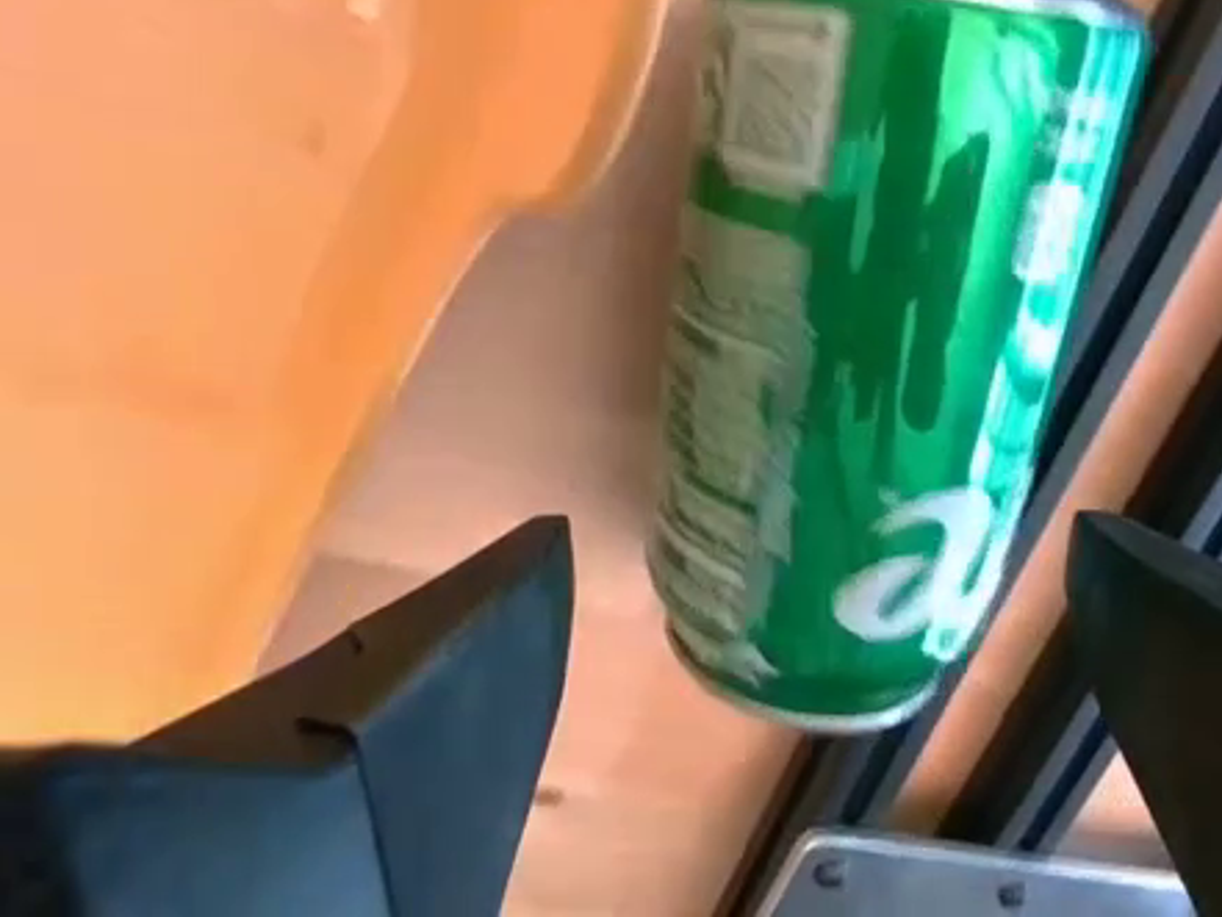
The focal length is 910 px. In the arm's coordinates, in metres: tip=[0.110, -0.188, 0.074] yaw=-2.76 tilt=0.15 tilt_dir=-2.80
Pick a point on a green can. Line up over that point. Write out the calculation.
Green can: pixel (882, 336)
Going straight down, the gripper lands at: (801, 511)
Gap right in the image ~ 0.010 m
Gap up in the image ~ 0.025 m
Image right, in the arm's axes = (cos(yaw), sin(yaw)) = (cos(-2.76), sin(-2.76)) = (-0.928, -0.372)
Image up, in the arm's axes = (-sin(yaw), cos(yaw)) = (0.372, -0.928)
Move = gap right * image right + gap up * image up = 0.010 * (-0.928, -0.372) + 0.025 * (0.372, -0.928) = (0.000, -0.027) m
Goal = tip + move = (0.110, -0.188) + (0.000, -0.027) = (0.110, -0.215) m
Length of the move = sqrt(0.000**2 + (-0.027)**2) = 0.027 m
Lined up before the move (within 0.02 m)? 0.027 >= 0.02, so no
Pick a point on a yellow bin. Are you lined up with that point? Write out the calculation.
Yellow bin: pixel (195, 225)
Going straight down, the gripper lands at: (801, 511)
Gap right in the image ~ -0.092 m
Gap up in the image ~ 0.033 m
Image right, in the arm's axes = (cos(yaw), sin(yaw)) = (cos(-2.76), sin(-2.76)) = (-0.928, -0.372)
Image up, in the arm's axes = (-sin(yaw), cos(yaw)) = (0.372, -0.928)
Move = gap right * image right + gap up * image up = -0.092 * (-0.928, -0.372) + 0.033 * (0.372, -0.928) = (0.098, 0.004) m
Goal = tip + move = (0.110, -0.188) + (0.098, 0.004) = (0.208, -0.184) m
Length of the move = sqrt(0.098**2 + 0.004**2) = 0.098 m
Lined up (within 0.02 m)? 0.098 >= 0.02, so no
